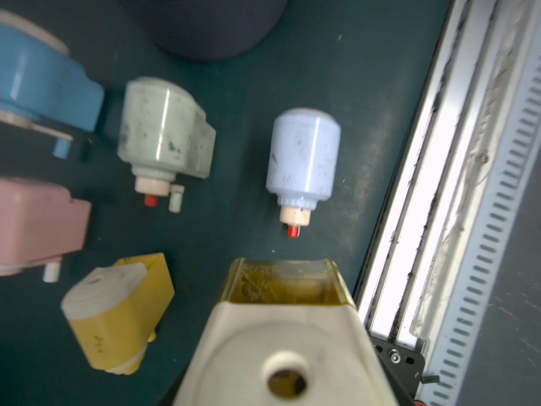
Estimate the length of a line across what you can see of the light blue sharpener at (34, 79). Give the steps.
Physical size ≈ 8.0 cm
Edges: (8, 123), (59, 40)
Size in the image = sqrt((59 - 8)^2 + (123 - 40)^2) = 97 px
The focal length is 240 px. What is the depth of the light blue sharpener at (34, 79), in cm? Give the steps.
Depth = focal length * physical size / size in the image = 240 * 8.0 / 97 = 19.8 cm
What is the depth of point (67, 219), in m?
0.235
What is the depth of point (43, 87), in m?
0.205
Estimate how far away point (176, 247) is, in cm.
26.5
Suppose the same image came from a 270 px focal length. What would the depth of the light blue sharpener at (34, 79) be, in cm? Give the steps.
Depth = focal length * physical size / size in the image = 270 * 8.0 / 97 = 22.3 cm
